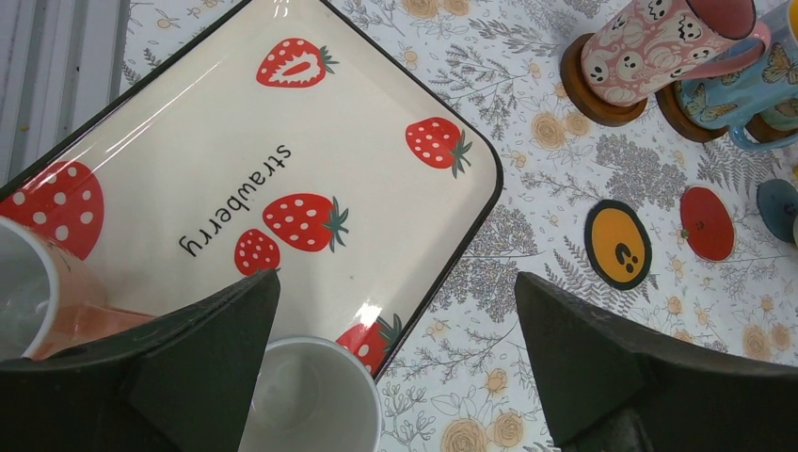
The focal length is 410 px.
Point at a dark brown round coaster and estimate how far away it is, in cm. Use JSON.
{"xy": [611, 115], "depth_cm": 42.9}
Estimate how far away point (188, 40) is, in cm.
32.2
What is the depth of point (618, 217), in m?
0.414
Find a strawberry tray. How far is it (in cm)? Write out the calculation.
Location: (278, 157)
Edges: (135, 85), (418, 315)
Span in pixels = √((418 − 135)² + (315 − 85)²) = 365 px
True span ≈ 27.1 cm
Depth = focal length × true span ÷ span in pixels = 410 × 27.1 ÷ 365 = 30.4 cm
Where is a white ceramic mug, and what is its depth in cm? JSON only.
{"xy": [314, 409], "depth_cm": 27.6}
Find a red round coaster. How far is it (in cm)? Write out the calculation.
Location: (708, 226)
Edges: (703, 187), (711, 260)
Span in pixels = √((711 − 703)² + (260 − 187)²) = 73 px
True span ≈ 8.5 cm
Depth = focal length × true span ÷ span in pixels = 410 × 8.5 ÷ 73 = 47.7 cm
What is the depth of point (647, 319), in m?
0.398
